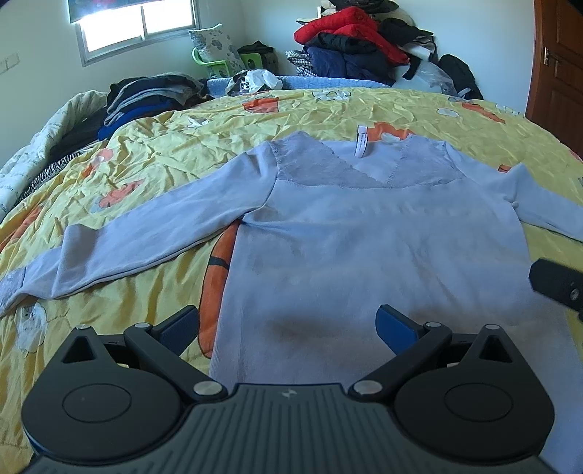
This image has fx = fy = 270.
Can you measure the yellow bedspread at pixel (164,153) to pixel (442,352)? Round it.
48cm
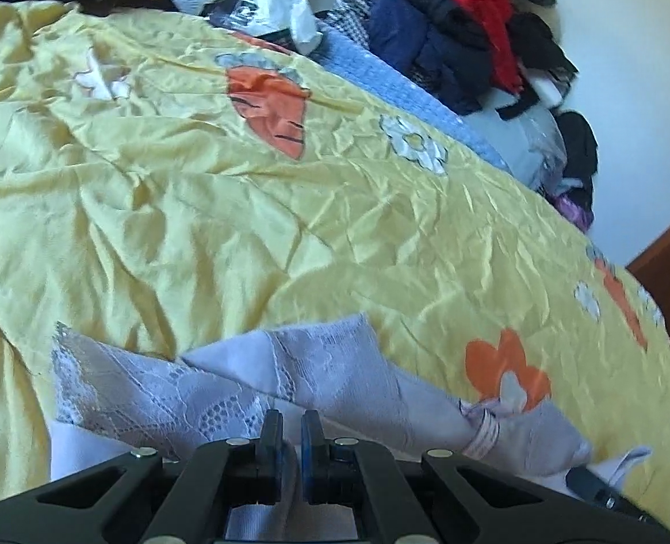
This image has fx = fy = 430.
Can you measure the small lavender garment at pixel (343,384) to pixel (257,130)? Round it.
22cm
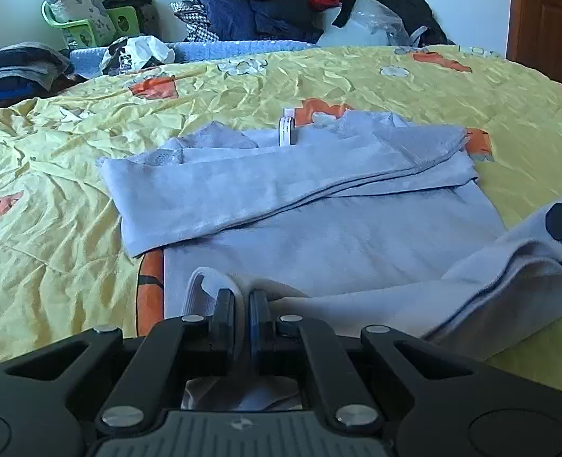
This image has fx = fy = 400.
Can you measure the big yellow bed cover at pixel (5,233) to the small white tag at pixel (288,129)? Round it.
33cm
